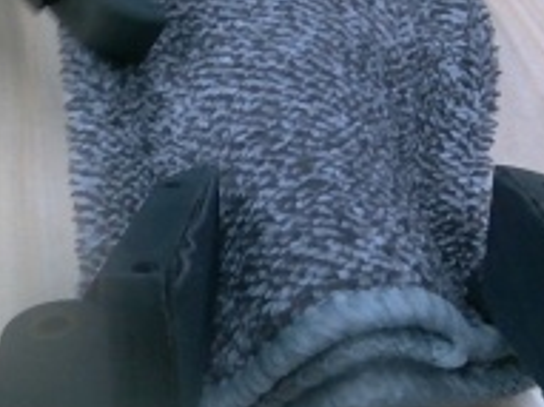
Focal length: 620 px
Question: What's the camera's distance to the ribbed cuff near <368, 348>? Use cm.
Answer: 8.2

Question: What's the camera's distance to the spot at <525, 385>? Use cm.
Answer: 10.2

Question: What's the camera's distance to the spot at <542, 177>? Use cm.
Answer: 8.8

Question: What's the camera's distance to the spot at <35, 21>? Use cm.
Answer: 18.6

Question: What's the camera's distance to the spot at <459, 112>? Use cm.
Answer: 10.8

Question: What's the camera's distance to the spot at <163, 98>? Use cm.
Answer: 11.2

